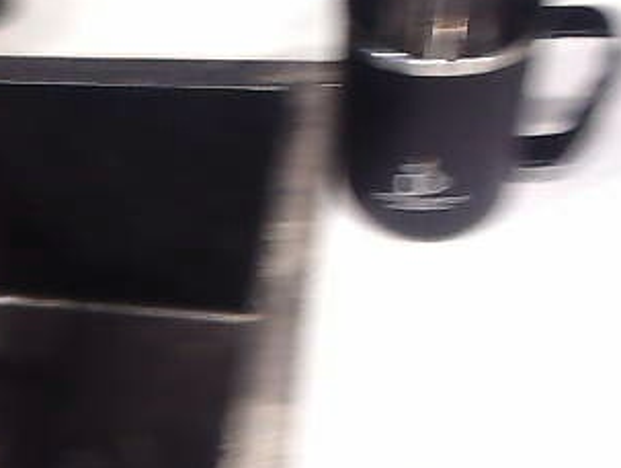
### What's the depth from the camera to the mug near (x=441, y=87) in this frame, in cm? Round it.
approximately 36 cm

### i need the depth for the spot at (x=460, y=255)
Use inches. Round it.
approximately 17 in

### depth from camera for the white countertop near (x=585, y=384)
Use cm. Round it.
approximately 39 cm

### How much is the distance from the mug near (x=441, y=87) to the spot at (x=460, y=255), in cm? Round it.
approximately 10 cm

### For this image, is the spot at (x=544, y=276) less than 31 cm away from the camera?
no

